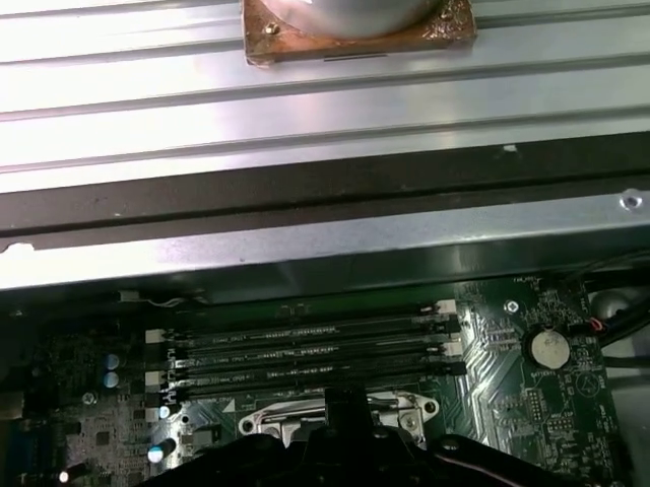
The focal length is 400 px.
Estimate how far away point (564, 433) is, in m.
0.20
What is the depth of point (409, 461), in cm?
9.8
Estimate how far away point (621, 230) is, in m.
0.08
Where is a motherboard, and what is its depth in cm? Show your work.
Pixel: (493, 362)
Edges: (32, 383), (606, 380)
Apparent size = sqrt((606 - 32)**2 + (383 - 380)**2) = 574 px
Actual size ~ 29.5 cm
Distance = focal length * actual size / apparent size = 400 * 29.5 / 574 = 20.6 cm
